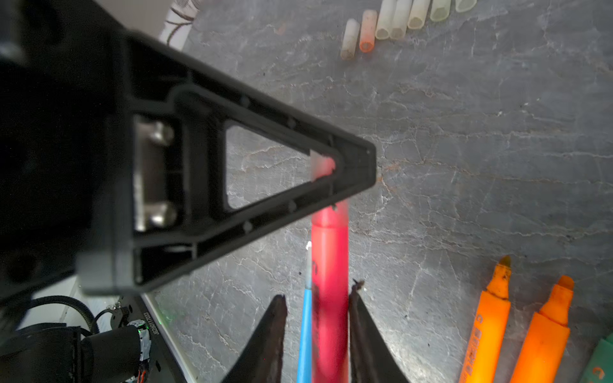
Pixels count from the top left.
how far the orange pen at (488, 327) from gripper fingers around 12.6 cm
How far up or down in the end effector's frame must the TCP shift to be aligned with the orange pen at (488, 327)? down: 5.2 cm
